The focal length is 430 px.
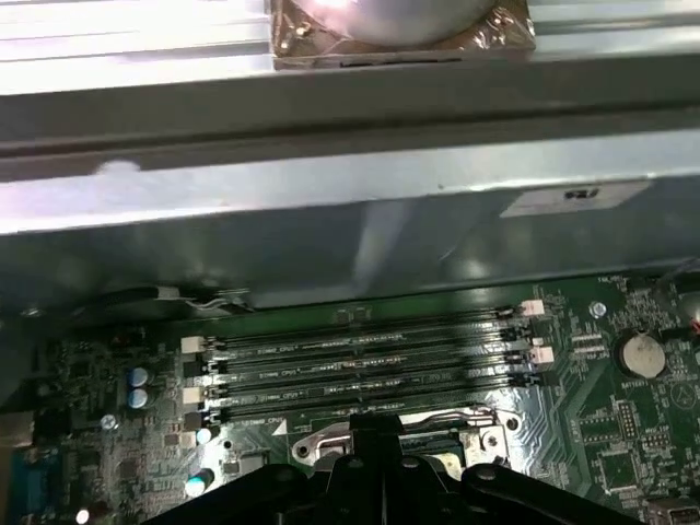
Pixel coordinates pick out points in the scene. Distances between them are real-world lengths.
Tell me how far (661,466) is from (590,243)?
0.410 feet

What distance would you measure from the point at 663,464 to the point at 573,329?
7.1cm

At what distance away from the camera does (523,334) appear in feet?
0.636

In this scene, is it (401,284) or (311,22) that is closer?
(401,284)

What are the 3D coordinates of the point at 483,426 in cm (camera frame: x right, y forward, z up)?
(6.0, 19.2, -7.1)

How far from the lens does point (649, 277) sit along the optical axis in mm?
214

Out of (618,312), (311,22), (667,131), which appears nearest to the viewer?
(667,131)

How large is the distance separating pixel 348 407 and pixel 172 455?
0.080 meters

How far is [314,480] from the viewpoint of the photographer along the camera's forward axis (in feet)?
0.363

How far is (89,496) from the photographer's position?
0.598ft

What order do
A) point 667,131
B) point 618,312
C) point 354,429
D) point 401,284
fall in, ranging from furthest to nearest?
point 618,312 → point 401,284 → point 354,429 → point 667,131

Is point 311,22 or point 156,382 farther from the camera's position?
point 311,22

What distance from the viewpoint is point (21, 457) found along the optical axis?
176 millimetres

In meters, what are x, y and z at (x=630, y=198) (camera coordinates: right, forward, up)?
(0.070, 0.106, 0.017)

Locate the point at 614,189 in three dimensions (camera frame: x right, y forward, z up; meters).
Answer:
(0.061, 0.099, 0.018)

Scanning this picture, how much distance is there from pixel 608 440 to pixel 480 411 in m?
0.062

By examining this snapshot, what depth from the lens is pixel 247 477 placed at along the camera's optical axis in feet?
0.350

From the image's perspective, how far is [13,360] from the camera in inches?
5.65

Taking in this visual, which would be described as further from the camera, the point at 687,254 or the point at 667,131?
the point at 687,254

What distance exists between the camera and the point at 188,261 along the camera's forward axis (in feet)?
0.423

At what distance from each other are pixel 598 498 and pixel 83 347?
243 millimetres

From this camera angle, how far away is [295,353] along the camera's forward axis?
19.8cm

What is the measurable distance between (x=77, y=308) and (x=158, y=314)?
1.44 inches
